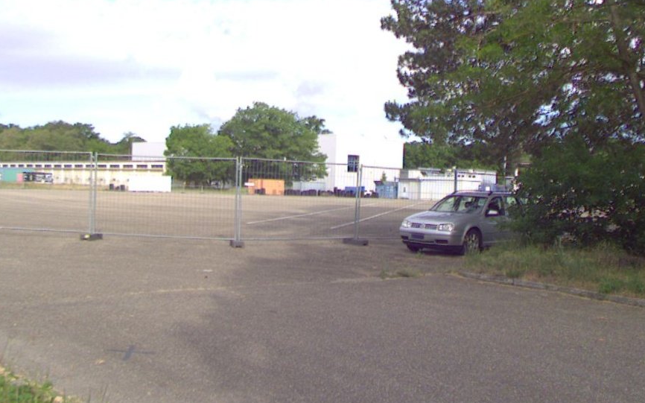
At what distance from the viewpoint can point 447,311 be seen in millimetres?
9022

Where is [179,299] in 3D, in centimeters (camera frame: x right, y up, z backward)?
(-178, -117, -909)

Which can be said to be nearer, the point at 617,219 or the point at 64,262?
the point at 64,262

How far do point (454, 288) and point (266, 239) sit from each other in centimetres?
821

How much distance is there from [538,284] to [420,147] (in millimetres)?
9211

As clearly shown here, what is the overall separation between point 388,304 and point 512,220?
21.1ft

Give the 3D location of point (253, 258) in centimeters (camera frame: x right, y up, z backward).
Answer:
(-136, -107, -1441)

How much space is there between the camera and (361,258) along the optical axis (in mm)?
15313

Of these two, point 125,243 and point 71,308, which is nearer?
point 71,308

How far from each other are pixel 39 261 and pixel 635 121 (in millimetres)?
12435

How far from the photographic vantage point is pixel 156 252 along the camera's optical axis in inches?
581

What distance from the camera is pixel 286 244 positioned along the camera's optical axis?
17.4 metres

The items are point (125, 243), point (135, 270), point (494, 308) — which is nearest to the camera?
point (494, 308)

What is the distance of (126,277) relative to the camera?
35.4 feet

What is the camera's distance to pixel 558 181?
1400cm

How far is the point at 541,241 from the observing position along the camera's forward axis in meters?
15.0

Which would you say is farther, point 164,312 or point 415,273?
point 415,273

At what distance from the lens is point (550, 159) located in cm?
1376

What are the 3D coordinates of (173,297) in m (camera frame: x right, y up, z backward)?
(-1.86, -1.16, -9.17)

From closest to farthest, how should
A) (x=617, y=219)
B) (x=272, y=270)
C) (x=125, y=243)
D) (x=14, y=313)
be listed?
(x=14, y=313), (x=272, y=270), (x=617, y=219), (x=125, y=243)

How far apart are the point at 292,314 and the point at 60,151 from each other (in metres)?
10.9

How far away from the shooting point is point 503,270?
12.9 m

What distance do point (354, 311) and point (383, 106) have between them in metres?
13.8
